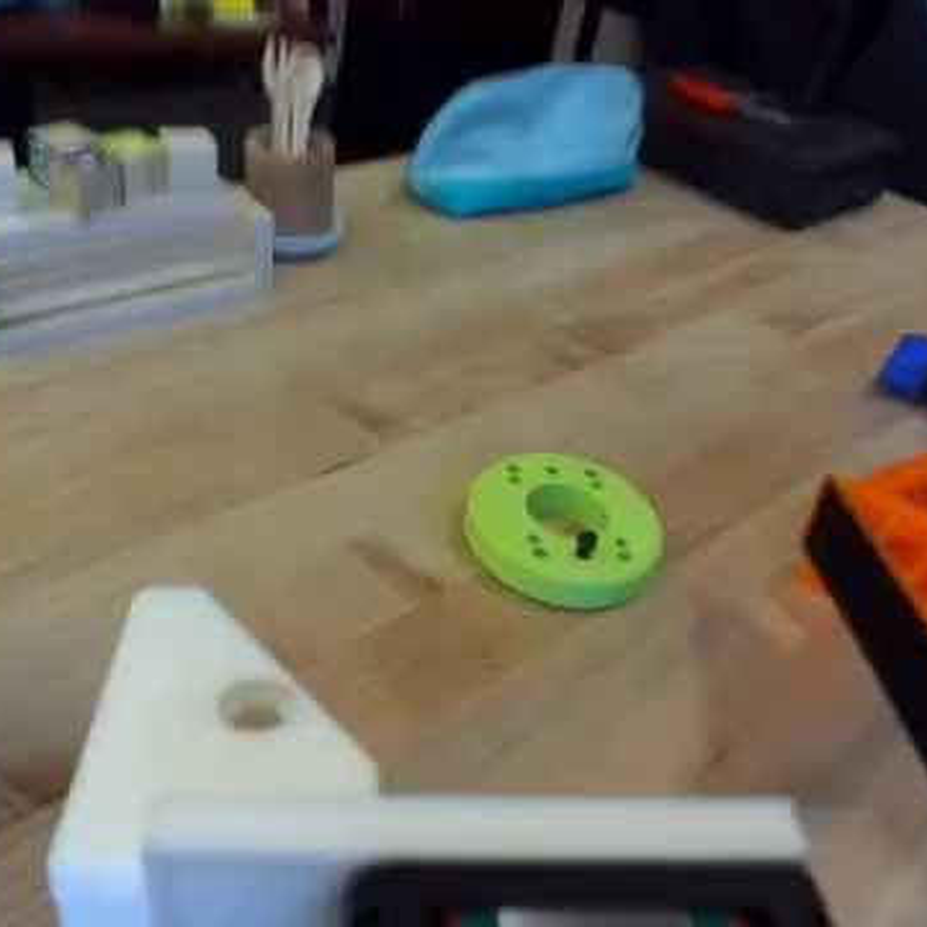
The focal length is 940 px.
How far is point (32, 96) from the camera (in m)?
1.424
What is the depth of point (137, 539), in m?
0.399
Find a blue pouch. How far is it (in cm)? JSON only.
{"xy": [529, 140], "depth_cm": 72.7}
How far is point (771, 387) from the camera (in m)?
0.572
